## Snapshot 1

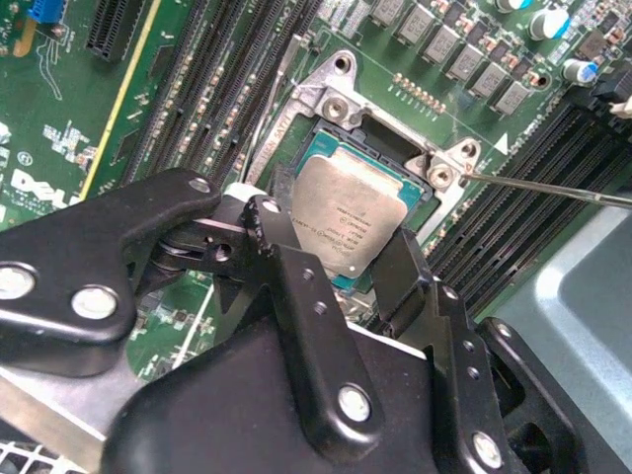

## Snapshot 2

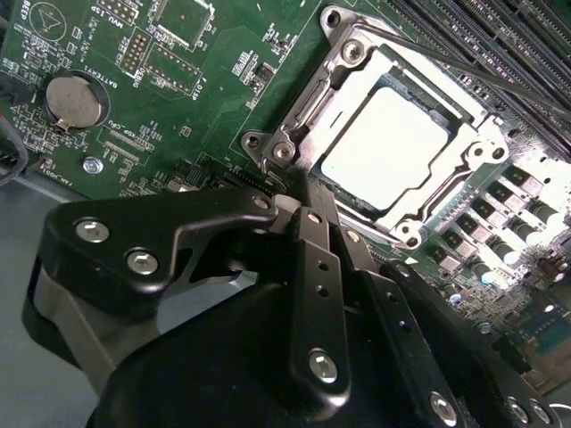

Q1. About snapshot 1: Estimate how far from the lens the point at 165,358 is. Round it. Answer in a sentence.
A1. In camera coordinates, the point at 165,358 has a depth of 19cm.

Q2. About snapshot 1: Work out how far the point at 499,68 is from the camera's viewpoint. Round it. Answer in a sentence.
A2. The picture puts the point at 499,68 at a depth of 13cm.

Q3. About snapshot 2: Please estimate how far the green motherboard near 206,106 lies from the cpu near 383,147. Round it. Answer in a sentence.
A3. The distance of the green motherboard near 206,106 from the cpu near 383,147 is about 7cm.

